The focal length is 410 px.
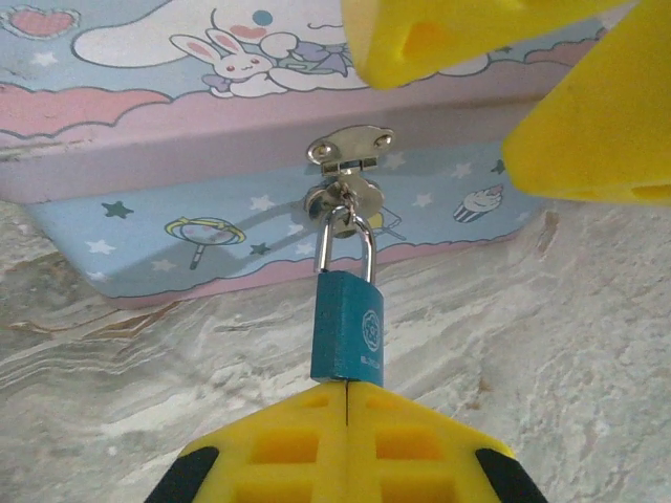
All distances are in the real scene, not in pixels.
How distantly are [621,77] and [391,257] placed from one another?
3.86 inches

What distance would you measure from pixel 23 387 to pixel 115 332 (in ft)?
0.096

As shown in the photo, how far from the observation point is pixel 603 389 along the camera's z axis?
13.8cm

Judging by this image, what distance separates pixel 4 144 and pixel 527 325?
159 mm

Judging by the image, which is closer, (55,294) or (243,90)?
(243,90)

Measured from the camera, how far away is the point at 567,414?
0.434 ft

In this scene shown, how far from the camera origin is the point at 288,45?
0.107 meters

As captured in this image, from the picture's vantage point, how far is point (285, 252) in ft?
0.450

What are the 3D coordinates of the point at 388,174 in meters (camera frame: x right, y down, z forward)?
(0.014, -0.022, 0.117)

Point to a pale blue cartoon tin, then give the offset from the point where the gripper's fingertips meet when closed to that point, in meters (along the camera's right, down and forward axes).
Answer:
(158, 116), offset (-0.041, -0.064, -0.005)

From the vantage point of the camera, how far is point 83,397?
0.126m

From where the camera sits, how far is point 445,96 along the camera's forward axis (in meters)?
0.101

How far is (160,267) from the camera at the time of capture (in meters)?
0.126

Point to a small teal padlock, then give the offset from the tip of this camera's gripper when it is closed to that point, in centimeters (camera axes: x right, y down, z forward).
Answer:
(347,328), offset (0.0, -1.8, -0.2)

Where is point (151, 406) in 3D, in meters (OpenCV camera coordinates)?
(-0.058, 0.047, 0.126)

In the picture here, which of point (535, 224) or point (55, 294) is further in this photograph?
point (535, 224)

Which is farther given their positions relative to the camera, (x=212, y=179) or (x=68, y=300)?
(x=68, y=300)

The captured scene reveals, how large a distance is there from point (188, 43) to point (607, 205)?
18.2 centimetres

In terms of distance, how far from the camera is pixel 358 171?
0.111m
